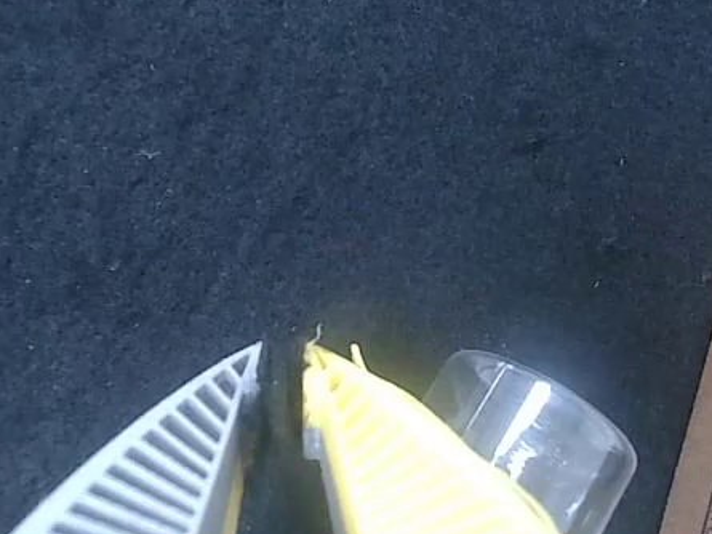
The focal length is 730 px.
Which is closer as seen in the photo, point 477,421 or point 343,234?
point 477,421

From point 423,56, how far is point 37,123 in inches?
3.78

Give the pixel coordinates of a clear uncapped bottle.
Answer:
[541, 445]

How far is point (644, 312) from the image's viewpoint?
0.592 ft

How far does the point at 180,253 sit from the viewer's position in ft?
0.54

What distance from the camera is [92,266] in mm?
161

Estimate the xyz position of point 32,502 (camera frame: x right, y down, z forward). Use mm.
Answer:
(-65, 47, 147)

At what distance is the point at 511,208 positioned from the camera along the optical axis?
7.19 inches

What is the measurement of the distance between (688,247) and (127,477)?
0.15 meters

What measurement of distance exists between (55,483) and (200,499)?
66mm

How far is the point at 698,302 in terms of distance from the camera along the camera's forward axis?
0.18 metres

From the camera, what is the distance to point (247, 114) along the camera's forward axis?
17.7 cm

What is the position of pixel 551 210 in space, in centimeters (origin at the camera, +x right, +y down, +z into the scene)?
(4.9, -1.4, 18.4)

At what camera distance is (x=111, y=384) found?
0.15 meters

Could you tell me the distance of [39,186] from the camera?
0.16 meters

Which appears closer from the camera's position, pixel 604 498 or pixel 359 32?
pixel 604 498

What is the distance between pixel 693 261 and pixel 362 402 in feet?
0.36

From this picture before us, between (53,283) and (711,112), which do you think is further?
(711,112)
